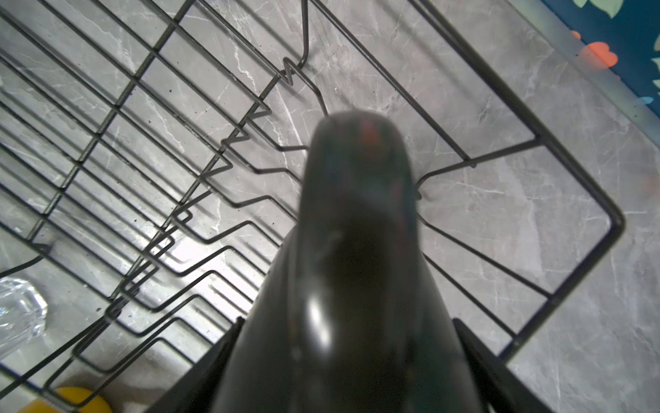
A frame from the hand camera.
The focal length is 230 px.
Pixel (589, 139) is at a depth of 227 millimetres.
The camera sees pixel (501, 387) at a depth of 72 millimetres.
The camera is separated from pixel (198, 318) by 221 millimetres.
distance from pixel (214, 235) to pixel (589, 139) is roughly 370 millimetres
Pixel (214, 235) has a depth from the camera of 212 millimetres.
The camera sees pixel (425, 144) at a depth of 216 millimetres.
